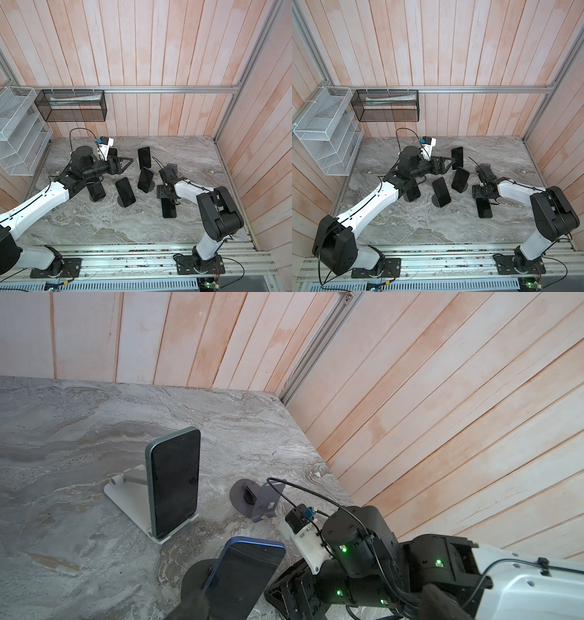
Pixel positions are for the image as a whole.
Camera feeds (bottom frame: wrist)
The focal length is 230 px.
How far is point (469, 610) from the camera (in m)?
0.247
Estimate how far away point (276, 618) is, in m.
0.372
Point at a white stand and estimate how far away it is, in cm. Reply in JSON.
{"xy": [132, 504], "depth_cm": 33.3}
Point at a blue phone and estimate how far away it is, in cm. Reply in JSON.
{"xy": [247, 577], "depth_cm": 27.0}
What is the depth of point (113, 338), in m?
0.385
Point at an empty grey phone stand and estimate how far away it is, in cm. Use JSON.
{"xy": [262, 498], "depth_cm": 46.6}
